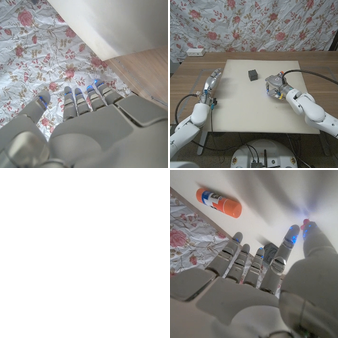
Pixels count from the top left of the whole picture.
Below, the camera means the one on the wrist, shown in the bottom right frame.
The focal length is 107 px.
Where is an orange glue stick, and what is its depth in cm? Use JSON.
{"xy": [219, 202], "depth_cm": 20.4}
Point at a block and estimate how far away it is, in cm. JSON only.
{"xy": [269, 251], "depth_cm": 28.8}
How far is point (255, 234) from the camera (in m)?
0.299
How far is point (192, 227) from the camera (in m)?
0.523
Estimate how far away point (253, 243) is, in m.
0.381
